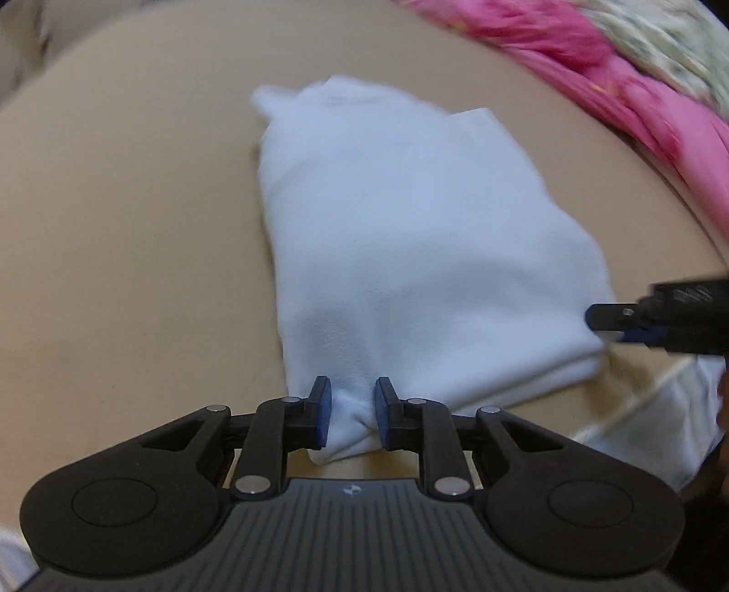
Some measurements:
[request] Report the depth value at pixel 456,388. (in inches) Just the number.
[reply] 6
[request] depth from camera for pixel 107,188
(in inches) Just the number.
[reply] 9
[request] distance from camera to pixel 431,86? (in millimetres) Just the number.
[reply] 421
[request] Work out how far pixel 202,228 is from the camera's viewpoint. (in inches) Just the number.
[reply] 9
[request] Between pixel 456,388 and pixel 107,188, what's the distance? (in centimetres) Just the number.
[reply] 32
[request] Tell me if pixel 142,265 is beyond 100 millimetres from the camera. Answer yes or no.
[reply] yes
